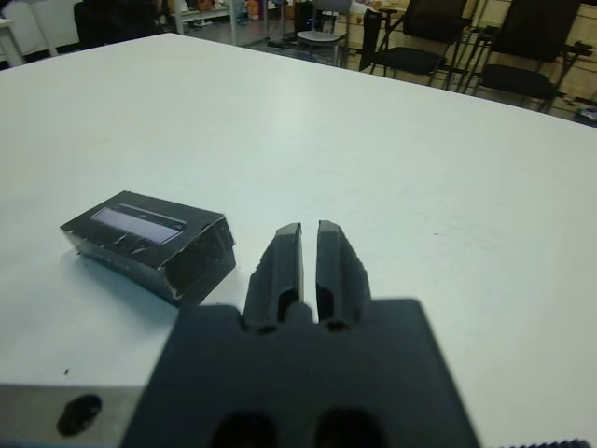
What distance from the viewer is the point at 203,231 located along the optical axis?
0.173m

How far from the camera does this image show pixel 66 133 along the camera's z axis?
35.4cm

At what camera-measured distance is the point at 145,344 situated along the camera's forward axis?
16.7 centimetres

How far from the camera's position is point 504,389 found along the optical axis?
0.160 m

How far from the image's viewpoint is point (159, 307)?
18.5cm

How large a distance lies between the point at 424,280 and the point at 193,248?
169 mm

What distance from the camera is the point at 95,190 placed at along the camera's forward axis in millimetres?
272

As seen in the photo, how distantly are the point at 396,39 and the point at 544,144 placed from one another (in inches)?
110.69

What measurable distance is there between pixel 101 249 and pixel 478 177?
375 millimetres

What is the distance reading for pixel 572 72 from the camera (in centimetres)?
216.1

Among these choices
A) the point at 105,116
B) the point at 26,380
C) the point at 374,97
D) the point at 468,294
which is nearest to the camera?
the point at 26,380

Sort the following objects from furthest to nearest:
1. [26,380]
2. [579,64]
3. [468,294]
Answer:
[579,64]
[468,294]
[26,380]

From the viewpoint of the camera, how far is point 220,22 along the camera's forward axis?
13.320ft

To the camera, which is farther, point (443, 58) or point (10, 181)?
point (443, 58)

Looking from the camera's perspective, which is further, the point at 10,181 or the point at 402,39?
the point at 402,39

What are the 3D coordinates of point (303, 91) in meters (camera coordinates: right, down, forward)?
(-0.008, -0.268, 0.503)

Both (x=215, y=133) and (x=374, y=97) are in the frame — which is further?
(x=374, y=97)

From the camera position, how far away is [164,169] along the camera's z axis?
30.5 cm

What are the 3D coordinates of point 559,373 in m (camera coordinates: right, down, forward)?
(0.156, 0.083, 0.167)

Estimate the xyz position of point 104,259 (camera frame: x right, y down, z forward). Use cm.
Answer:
(-14.2, 1.4, 19.3)

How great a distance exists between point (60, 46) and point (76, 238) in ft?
14.000

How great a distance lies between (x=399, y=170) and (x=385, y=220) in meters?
0.098

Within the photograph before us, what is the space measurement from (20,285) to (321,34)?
10.191 ft
